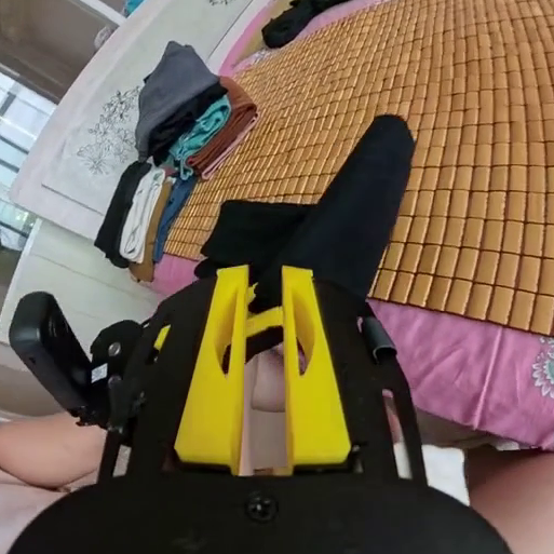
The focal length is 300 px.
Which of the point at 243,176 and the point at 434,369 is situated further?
the point at 243,176

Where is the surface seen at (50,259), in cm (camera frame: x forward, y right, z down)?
(100.6, -90.9, -6.6)

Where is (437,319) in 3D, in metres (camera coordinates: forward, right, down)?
(0.285, 0.165, 0.043)

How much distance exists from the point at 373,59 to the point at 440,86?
0.662ft

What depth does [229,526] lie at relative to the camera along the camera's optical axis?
1.63 inches

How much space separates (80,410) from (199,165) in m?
0.695

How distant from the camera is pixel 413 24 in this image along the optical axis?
46.0 centimetres

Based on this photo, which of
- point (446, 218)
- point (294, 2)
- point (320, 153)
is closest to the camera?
point (446, 218)

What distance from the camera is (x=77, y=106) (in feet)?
2.792

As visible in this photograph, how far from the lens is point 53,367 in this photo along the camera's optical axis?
0.509ft

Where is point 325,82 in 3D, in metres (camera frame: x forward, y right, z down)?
(0.583, 0.111, -0.427)

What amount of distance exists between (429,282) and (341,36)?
0.698 meters

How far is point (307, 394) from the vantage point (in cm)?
7.2

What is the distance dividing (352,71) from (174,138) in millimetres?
447

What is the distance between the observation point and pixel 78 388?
0.584ft

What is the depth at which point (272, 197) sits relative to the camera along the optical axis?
548 mm

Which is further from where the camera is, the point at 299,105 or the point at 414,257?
the point at 299,105

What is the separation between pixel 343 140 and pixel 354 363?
484 millimetres

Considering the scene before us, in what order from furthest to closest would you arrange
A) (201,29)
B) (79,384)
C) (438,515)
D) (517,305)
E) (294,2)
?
(201,29)
(294,2)
(517,305)
(79,384)
(438,515)

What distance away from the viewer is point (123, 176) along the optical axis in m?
0.855

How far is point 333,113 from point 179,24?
1056 millimetres

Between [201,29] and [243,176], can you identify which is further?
[201,29]

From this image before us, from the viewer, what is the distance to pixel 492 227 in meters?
0.273
